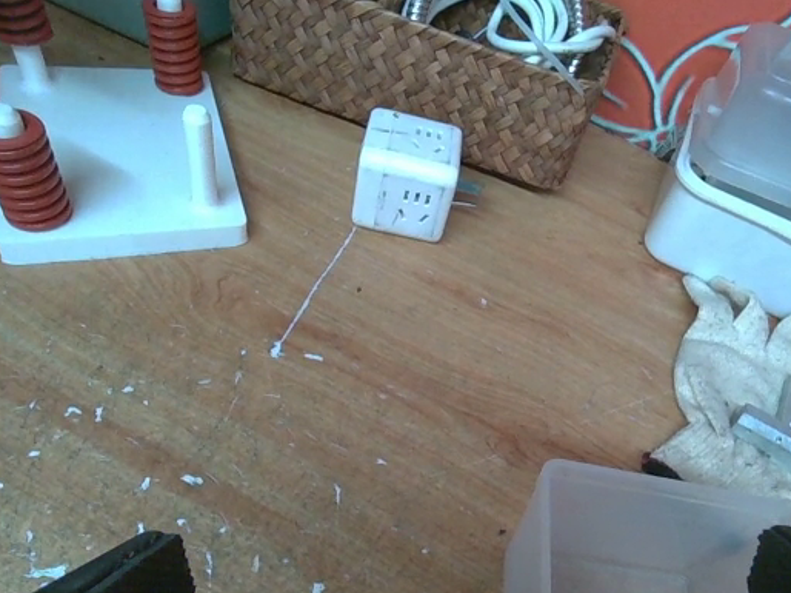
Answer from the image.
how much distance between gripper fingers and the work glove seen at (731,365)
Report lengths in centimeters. 32.8 centimeters, roughly.
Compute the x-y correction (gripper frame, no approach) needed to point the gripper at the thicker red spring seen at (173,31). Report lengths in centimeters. Shift 18.4 centimeters left and 8.4 centimeters up.
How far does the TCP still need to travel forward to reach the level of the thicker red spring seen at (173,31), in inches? Approximately 13.1 inches.
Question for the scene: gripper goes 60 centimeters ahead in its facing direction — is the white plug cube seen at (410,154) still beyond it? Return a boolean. False
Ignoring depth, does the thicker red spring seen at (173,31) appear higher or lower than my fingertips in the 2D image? In the 2D image, the thicker red spring seen at (173,31) appears higher than the fingertips.
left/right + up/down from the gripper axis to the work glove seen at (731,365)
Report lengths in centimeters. The gripper should go 16.3 centimeters right and 10.5 centimeters down.
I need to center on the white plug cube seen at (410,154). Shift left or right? left
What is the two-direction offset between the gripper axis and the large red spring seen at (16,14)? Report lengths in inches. Move 9.9 inches left and 3.6 inches up.
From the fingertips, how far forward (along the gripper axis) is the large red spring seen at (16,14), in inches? 11.6 inches.
